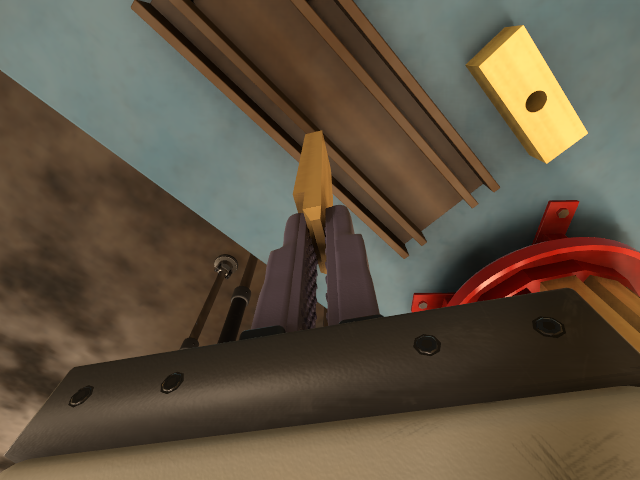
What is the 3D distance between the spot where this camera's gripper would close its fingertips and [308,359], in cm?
9.7

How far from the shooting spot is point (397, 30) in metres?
0.275

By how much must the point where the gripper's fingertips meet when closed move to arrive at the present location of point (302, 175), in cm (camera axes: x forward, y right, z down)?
(1.7, -1.0, -2.9)

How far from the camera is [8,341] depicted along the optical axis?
1602 millimetres

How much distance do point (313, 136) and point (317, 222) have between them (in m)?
0.133

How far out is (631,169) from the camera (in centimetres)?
33.7

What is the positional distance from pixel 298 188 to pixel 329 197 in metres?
0.038

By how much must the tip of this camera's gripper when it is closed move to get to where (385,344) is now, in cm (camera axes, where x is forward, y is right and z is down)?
(-9.3, 1.2, 2.6)

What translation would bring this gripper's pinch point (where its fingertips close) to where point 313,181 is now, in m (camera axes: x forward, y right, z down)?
(0.005, -0.004, -0.023)

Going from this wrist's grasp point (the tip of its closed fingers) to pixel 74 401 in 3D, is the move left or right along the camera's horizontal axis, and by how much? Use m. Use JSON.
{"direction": "left", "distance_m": 0.051}

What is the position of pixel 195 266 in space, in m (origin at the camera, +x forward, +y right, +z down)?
(1.348, -0.533, 0.113)

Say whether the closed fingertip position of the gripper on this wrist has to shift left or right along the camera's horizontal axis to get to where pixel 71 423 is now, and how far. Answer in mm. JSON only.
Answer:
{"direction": "left", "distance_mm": 48}

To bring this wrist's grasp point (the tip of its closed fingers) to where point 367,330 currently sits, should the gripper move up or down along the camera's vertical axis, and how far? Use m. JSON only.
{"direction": "down", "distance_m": 0.024}

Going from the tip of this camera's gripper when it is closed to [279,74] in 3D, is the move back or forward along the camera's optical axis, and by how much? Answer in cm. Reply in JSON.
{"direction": "forward", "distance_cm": 13.7}

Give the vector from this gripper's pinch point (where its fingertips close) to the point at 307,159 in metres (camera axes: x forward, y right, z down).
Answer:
(0.040, -0.008, -0.043)

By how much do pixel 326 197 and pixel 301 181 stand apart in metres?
0.016

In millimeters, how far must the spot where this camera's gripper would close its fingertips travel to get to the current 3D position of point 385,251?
256

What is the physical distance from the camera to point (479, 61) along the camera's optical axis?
0.268 meters

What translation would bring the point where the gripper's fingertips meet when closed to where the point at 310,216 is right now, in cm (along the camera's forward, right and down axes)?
(-2.3, -0.4, -0.3)

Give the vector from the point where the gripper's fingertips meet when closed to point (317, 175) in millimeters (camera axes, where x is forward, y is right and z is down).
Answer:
(12, -2, -27)
